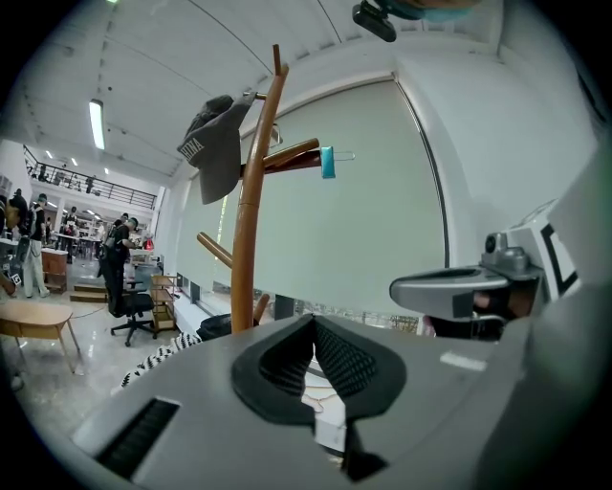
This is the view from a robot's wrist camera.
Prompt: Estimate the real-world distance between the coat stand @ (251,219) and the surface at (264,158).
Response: 10.7 cm

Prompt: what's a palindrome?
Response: It's a word or phrase that reads the same forwards and backwards.

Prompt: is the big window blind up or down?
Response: down

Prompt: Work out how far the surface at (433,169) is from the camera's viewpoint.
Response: 52.3 cm

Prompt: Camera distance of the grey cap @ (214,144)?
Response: 19.5 cm

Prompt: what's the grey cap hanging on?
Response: the wooden coat stand

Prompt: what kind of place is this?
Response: a large indoor workspace

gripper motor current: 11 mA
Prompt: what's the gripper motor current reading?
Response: 11 mA

